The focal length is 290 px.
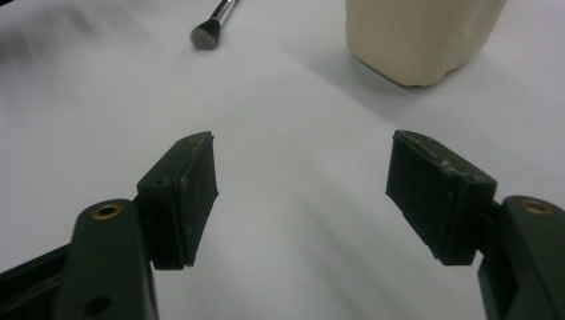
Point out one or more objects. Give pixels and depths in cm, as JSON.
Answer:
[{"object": "cup", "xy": [419, 35], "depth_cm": 17.2}]

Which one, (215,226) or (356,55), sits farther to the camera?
(356,55)

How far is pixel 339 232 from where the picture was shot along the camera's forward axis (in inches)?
6.13

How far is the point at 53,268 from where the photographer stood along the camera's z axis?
0.212 feet

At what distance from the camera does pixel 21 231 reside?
192 millimetres

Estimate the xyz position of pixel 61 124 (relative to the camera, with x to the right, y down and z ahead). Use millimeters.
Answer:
(-190, -30, 249)

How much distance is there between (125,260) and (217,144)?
154 mm

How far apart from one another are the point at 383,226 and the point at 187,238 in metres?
0.112

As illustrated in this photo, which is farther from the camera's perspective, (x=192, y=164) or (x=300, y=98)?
(x=300, y=98)

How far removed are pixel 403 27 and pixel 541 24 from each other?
0.455 feet

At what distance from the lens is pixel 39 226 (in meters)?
0.193

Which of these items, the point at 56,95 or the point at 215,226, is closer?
the point at 215,226

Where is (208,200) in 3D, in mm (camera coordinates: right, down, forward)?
(-24, 13, 95)

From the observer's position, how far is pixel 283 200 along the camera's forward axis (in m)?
0.172

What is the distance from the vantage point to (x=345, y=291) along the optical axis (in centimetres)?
13.8

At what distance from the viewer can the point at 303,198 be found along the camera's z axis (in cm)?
17.1

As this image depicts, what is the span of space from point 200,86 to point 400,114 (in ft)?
0.529

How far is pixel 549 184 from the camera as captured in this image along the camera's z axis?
0.153 m
